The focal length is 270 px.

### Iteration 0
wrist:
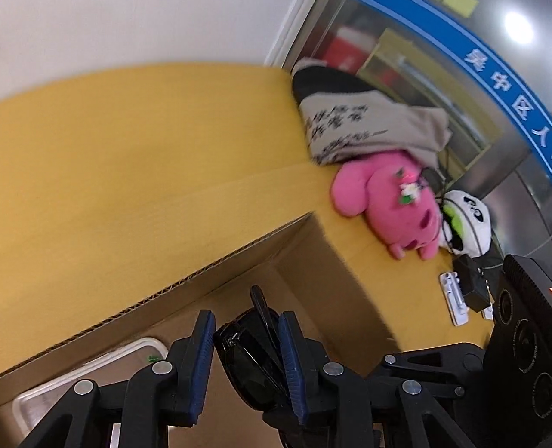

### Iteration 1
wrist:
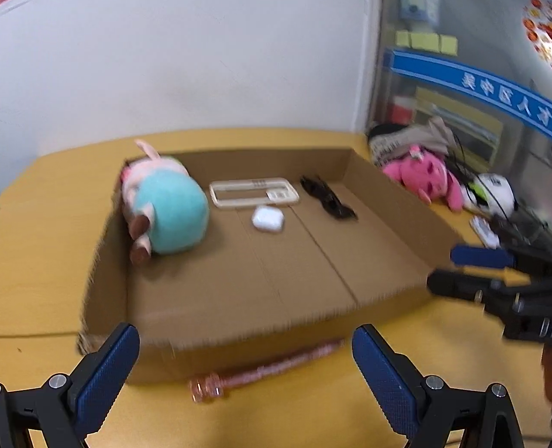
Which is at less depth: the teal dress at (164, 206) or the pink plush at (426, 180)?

the teal dress

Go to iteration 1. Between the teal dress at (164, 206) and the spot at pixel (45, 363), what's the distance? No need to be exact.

0.22 metres

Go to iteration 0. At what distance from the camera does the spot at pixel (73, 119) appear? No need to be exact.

0.29 metres

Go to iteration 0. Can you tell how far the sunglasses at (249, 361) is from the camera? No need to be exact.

0.10 metres

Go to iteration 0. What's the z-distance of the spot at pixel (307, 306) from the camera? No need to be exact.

0.27 metres

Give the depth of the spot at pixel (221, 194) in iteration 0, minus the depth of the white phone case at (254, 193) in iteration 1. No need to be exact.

-0.15 metres

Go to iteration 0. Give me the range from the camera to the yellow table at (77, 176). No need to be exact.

0.24 metres

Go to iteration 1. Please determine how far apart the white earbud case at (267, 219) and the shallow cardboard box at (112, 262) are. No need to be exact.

0.22 metres

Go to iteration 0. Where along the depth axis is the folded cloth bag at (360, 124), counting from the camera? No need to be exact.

0.42 metres

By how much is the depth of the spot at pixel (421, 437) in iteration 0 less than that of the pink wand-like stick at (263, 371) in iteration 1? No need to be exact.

0.16 metres

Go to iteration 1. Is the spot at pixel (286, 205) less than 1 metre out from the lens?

yes

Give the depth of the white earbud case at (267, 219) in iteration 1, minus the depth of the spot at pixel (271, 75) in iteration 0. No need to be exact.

-0.27 metres

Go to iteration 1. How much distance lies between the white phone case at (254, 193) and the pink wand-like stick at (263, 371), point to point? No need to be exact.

0.32 metres

